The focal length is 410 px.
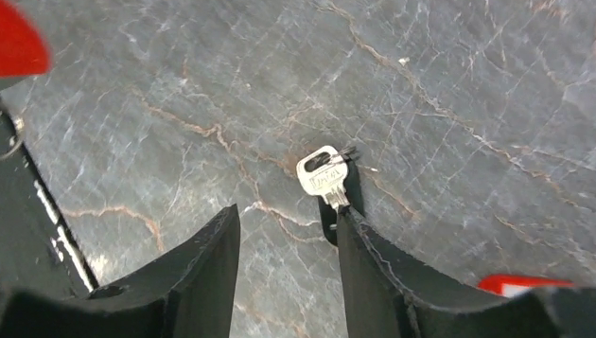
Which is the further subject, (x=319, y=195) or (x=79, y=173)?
(x=79, y=173)

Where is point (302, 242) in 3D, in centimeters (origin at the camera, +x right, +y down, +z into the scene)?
(0.2, 3.8, 21.2)

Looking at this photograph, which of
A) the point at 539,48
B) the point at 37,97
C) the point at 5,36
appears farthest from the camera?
the point at 37,97

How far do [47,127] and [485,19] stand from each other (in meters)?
0.254

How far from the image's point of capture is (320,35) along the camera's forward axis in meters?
0.214

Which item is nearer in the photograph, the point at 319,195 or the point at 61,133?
the point at 319,195

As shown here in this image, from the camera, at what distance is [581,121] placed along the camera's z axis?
187 mm

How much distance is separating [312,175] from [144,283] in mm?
136

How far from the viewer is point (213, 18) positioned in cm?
22.7

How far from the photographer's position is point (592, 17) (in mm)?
188

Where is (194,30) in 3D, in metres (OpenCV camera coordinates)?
(-0.059, -0.078, 0.229)

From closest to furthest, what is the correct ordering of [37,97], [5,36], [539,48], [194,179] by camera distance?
[5,36], [539,48], [194,179], [37,97]

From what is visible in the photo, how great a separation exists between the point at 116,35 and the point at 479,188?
0.714 ft

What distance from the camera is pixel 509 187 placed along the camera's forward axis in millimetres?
192

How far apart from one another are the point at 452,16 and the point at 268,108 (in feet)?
0.336

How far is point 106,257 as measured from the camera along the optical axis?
236mm

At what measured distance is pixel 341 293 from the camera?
0.679 feet

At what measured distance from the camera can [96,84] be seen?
0.793ft

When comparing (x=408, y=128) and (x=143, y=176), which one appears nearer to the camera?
(x=408, y=128)

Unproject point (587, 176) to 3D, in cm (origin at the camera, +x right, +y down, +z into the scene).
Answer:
(13.1, 0.3, 18.6)

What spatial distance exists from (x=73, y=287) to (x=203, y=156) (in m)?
0.114

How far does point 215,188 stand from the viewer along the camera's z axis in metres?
0.223

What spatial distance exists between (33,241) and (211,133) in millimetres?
133
